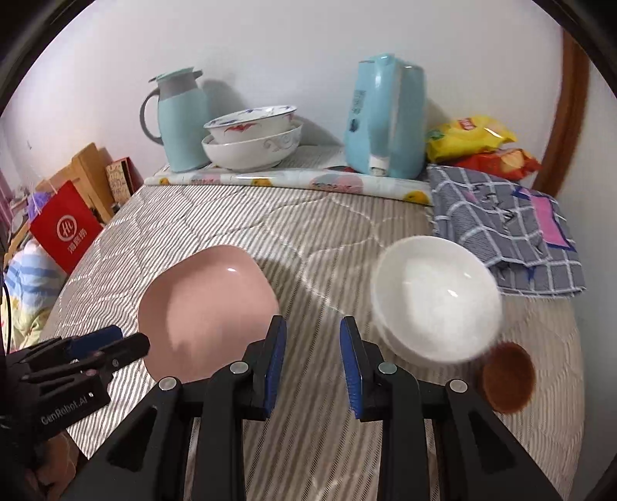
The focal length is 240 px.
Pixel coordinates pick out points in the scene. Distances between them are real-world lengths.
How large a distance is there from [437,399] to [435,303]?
0.168 meters

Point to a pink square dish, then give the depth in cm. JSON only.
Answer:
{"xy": [208, 308], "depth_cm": 23.0}

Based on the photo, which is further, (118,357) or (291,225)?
(291,225)

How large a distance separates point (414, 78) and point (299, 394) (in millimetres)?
414

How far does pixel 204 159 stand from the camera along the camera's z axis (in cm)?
45.2

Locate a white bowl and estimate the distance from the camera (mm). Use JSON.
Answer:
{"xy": [436, 297], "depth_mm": 209}

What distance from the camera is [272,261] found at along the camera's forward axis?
10.89 inches

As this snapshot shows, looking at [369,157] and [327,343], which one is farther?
[369,157]

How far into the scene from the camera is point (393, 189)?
0.319 m

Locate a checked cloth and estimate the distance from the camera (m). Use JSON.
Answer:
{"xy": [501, 231], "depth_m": 0.229}

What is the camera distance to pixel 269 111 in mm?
432

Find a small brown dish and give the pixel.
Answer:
(509, 378)

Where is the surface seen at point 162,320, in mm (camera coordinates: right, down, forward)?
(-163, 63, 215)

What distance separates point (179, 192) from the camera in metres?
0.409

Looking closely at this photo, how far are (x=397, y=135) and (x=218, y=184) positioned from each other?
0.316 metres

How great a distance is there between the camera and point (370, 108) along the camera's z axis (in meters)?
0.242

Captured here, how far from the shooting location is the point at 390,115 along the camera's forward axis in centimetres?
23.7

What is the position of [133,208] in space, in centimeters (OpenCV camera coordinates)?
(-39.1, -11.8, 39.7)

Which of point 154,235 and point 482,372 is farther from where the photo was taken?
point 154,235

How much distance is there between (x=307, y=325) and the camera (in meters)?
0.223

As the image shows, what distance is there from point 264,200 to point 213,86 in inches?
14.09
